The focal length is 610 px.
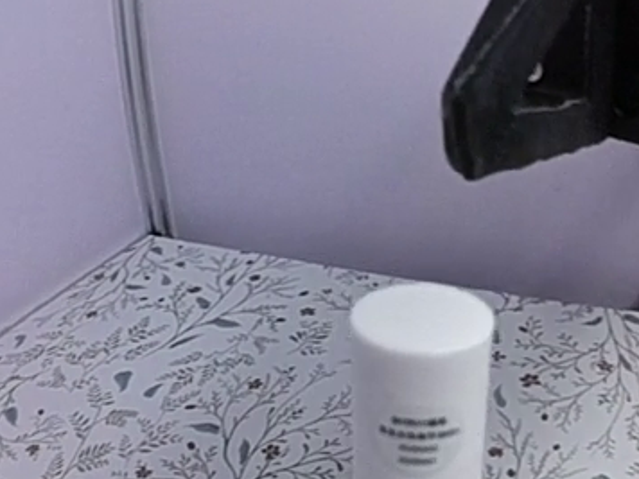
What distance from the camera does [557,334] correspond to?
1.888 ft

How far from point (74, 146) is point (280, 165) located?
0.910ft

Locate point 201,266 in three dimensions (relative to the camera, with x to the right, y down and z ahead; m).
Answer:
(-0.150, 0.034, 0.774)

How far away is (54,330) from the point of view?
0.652 metres

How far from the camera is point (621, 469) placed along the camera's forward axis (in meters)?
0.406

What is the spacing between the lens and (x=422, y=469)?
62mm

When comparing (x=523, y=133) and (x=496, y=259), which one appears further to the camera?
(x=496, y=259)

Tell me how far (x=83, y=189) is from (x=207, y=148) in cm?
18.0

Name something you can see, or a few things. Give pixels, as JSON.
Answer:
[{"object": "small clear white-capped bottle", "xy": [420, 445]}]

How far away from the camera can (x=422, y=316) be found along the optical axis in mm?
62

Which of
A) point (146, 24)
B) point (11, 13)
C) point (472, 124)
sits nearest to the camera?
point (472, 124)

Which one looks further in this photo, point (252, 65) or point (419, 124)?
point (252, 65)

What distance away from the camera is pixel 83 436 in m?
0.496

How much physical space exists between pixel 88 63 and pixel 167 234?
288mm

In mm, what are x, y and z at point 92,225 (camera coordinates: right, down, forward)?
(-315, -18, 812)

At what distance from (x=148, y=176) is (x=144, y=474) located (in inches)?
20.50

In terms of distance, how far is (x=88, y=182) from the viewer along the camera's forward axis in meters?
0.793

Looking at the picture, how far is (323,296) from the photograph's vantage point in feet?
2.238
